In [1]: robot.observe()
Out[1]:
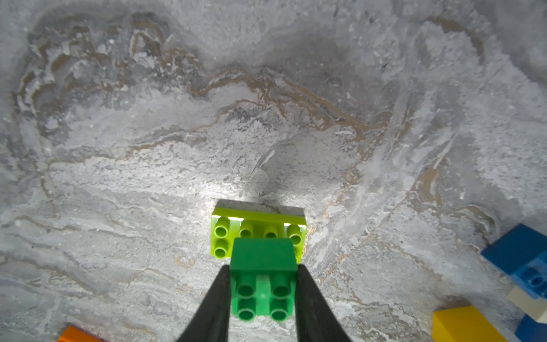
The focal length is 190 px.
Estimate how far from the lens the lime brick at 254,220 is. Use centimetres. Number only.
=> 12
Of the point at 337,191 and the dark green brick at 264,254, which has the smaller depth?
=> dark green brick at 264,254
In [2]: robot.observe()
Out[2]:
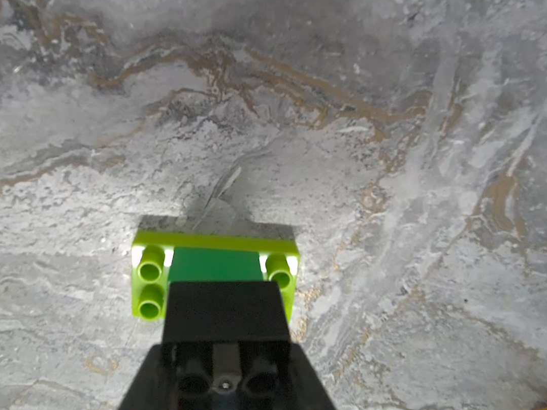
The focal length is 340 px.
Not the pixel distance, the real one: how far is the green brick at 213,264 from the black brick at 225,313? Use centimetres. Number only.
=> 3
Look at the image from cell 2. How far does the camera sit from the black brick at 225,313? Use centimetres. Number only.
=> 9
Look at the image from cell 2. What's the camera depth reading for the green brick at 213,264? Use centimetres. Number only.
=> 12
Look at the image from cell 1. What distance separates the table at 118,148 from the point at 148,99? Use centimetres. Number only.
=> 4
